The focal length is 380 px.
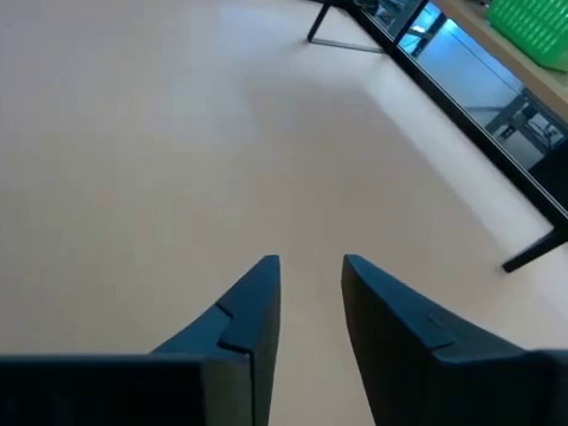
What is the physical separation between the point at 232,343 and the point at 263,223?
0.743 feet

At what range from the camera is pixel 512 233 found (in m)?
0.46

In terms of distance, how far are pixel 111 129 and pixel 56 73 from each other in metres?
0.07

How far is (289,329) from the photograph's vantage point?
24.0 cm

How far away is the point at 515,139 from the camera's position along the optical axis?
321.9 cm

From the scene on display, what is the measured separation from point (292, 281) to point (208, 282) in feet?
0.20

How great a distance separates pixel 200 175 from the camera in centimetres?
29.0

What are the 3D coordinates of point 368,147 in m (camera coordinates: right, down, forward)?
(0.094, -0.073, 0.431)

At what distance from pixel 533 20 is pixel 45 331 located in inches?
18.76

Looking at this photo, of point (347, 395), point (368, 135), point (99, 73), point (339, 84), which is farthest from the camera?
point (339, 84)

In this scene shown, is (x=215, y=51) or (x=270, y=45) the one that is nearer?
(x=215, y=51)

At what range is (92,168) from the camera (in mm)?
250

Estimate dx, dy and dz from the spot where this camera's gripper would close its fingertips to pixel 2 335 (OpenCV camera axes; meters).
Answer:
(-0.137, 0.036, 0.063)

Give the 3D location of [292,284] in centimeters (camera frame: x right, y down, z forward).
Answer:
(0.6, 4.9, 26.4)

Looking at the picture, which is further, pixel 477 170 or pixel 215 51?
pixel 477 170

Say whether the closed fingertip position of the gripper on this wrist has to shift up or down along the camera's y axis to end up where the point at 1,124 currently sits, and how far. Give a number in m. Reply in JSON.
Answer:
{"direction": "up", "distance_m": 0.074}

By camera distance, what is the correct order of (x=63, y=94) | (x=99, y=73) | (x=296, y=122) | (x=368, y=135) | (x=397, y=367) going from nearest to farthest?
1. (x=397, y=367)
2. (x=63, y=94)
3. (x=99, y=73)
4. (x=296, y=122)
5. (x=368, y=135)

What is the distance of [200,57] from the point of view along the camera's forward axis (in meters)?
0.39

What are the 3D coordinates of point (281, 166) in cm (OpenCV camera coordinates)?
(-0.3, -4.1, 34.0)

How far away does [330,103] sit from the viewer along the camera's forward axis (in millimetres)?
456

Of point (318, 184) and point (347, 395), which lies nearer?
point (347, 395)

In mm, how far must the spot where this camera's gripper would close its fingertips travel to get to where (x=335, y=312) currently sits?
165

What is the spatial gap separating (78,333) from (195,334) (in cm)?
15.5

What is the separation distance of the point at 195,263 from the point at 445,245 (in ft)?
0.83

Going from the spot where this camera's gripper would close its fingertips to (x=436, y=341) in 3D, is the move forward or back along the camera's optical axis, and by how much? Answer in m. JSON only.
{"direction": "back", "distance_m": 0.046}

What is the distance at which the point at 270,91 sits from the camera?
413 millimetres

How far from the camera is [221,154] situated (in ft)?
1.03
